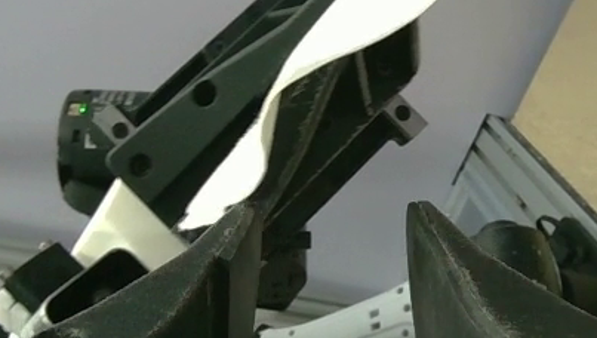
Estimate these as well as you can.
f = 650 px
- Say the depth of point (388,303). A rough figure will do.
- 0.49 m.
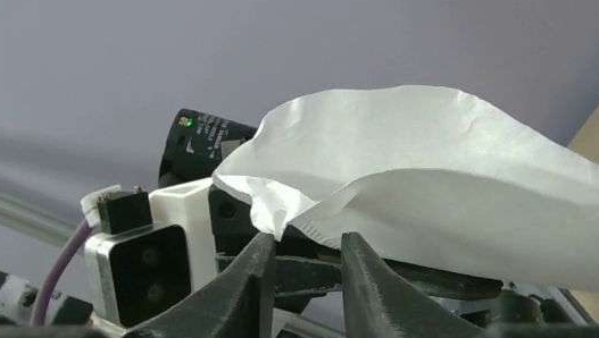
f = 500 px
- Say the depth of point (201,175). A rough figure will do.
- 0.30 m.
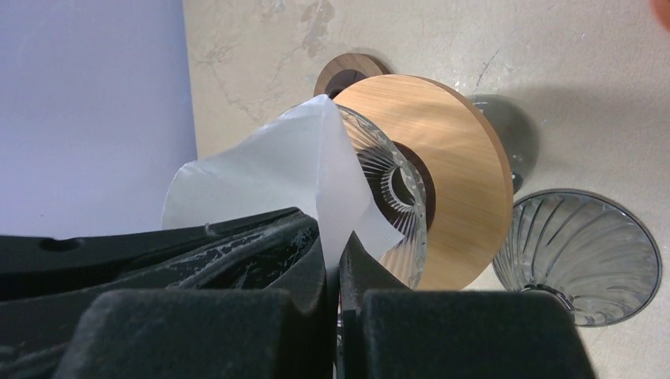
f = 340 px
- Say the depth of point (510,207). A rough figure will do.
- 0.15 m.
